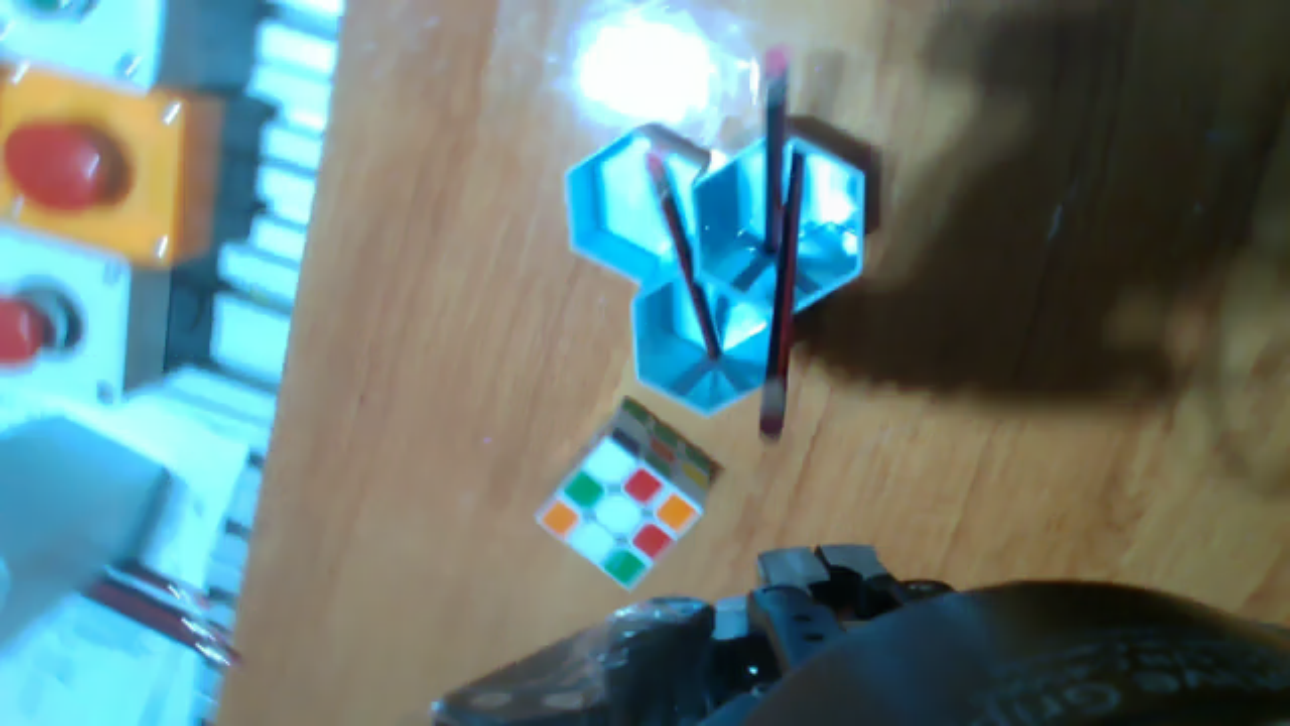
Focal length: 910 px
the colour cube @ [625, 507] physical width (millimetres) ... 56
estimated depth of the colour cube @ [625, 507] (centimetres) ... 40.5
